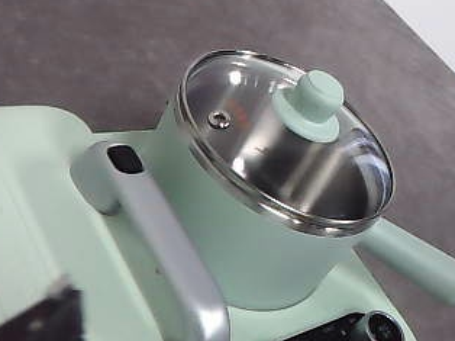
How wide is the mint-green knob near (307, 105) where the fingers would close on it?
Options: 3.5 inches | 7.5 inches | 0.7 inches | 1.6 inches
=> 1.6 inches
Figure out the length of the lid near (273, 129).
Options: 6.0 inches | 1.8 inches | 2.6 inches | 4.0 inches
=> 6.0 inches
